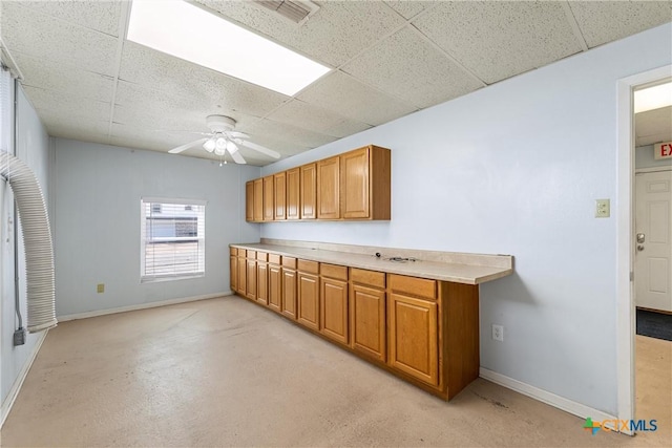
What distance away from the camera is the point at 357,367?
2637 millimetres

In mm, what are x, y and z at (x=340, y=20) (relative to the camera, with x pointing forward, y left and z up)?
(1660, -27, 1149)

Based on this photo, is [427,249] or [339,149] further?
[339,149]

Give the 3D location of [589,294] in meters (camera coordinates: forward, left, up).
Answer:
(1.97, -1.69, -0.47)

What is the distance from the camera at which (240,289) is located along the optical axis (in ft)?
16.4

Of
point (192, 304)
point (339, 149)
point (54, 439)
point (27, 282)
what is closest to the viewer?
point (54, 439)

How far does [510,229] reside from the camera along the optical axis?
2336 mm

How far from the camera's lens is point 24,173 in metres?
2.11

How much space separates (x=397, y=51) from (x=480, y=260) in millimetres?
1744

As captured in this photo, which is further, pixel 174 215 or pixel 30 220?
pixel 174 215

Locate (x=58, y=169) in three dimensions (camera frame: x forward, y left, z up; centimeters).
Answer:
(390, 368, 72)

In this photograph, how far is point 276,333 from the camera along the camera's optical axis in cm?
347

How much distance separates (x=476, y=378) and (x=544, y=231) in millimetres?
1318

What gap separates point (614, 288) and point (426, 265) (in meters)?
1.19

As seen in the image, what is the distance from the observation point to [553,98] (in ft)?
6.97

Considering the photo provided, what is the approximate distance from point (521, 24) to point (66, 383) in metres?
4.11

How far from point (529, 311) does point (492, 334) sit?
0.36 m

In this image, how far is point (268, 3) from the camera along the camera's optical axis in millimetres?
1497

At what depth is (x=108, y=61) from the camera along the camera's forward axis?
6.78ft

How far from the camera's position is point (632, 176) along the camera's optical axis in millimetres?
1839

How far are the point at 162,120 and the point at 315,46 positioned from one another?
222 centimetres

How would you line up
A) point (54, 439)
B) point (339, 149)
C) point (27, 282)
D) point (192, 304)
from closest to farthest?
point (54, 439) → point (27, 282) → point (339, 149) → point (192, 304)

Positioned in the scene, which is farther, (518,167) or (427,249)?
(427,249)
